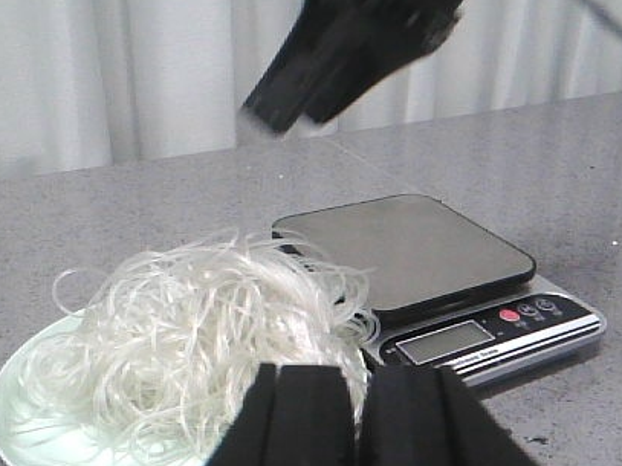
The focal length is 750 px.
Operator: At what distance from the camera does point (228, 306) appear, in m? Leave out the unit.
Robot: 0.36
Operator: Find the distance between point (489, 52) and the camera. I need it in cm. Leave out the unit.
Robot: 92
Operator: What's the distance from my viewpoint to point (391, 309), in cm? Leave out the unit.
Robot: 42
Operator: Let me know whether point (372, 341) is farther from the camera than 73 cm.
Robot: no
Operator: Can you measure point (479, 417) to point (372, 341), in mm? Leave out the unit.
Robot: 317
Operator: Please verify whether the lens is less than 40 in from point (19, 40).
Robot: yes
